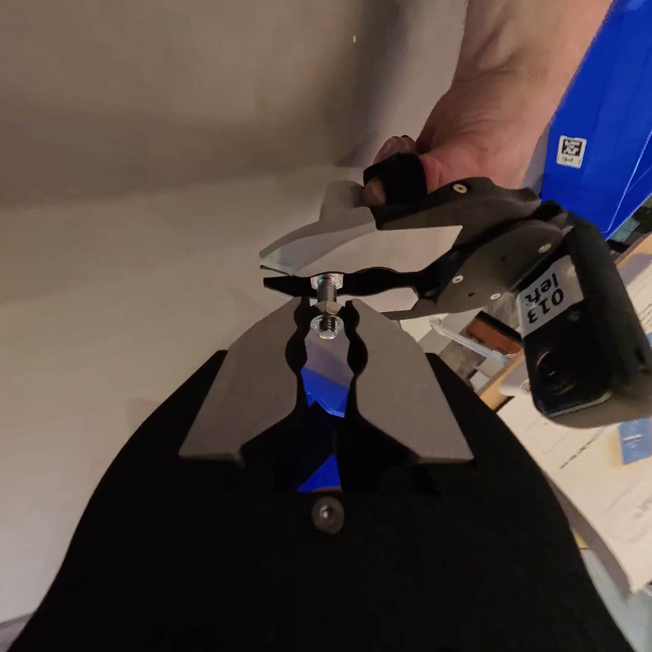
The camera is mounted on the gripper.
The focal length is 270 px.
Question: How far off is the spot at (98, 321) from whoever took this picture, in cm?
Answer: 18.9

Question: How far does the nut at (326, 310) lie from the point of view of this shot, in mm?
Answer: 122

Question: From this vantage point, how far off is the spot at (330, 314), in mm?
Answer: 123

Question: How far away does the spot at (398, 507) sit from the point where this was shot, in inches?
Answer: 2.0

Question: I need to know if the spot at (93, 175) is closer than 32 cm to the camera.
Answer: yep

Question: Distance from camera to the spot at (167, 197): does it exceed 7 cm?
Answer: yep

